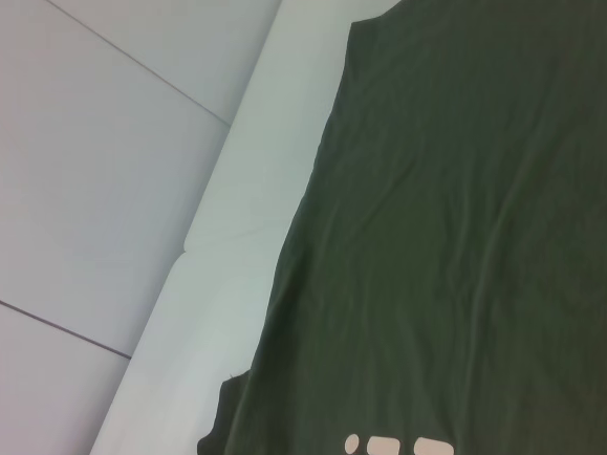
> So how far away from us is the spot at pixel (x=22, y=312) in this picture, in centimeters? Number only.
81.3
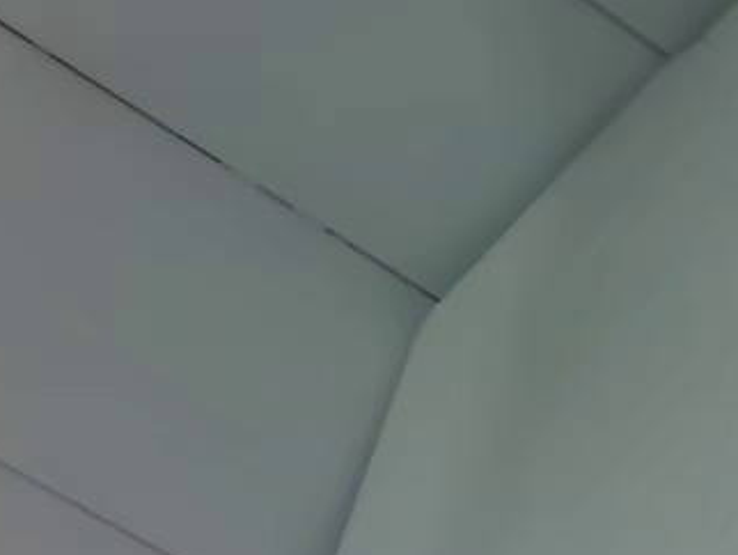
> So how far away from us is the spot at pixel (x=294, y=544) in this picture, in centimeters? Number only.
117.8
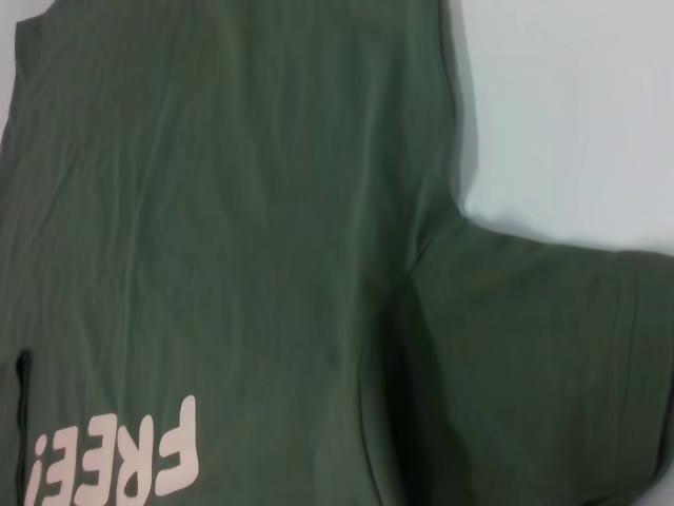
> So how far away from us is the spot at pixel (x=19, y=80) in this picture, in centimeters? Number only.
70.0
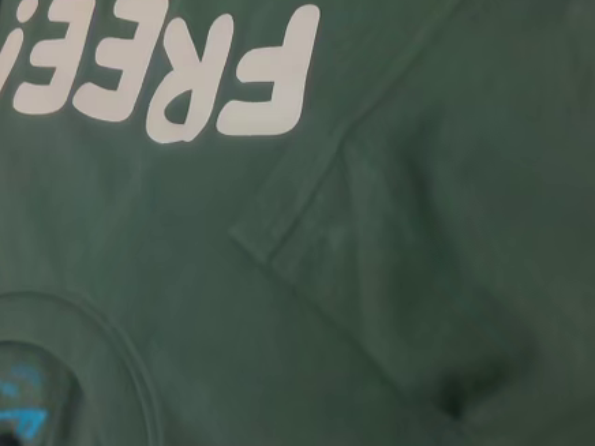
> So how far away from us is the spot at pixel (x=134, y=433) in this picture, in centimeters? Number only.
27.4
